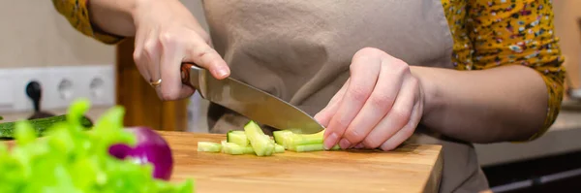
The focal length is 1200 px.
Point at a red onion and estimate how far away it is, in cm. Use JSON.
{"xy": [147, 151], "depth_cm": 98.4}
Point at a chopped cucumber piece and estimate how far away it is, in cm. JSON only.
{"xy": [312, 147], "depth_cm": 129.7}
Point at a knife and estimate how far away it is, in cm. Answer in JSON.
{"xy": [249, 101], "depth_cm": 139.1}
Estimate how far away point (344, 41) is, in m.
1.474
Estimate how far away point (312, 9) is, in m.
1.488
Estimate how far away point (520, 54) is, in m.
1.533
